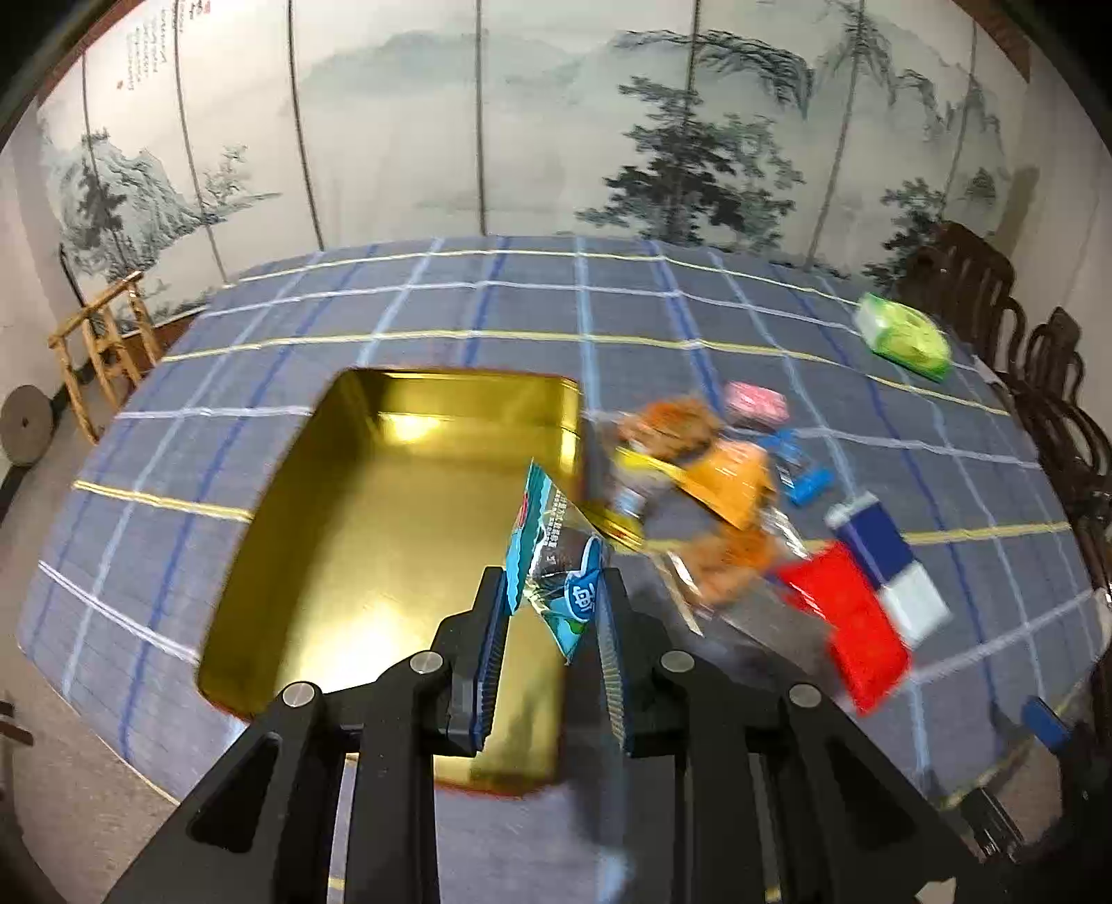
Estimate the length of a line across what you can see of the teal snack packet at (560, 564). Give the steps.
Actual size ≈ 2.5 cm
Edge pixels: (507, 550), (599, 574)
Apparent size = √((599 - 507)² + (574 - 550)²) = 95 px
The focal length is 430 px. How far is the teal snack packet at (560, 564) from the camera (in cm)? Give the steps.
Depth = focal length × actual size / apparent size = 430 × 2.5 / 95 = 11.3 cm
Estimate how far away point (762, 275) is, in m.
0.534
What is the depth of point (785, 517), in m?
0.265
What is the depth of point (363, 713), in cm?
6.4
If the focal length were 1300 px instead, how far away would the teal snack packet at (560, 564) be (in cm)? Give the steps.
Depth = focal length × actual size / apparent size = 1300 × 2.5 / 95 = 34.2 cm
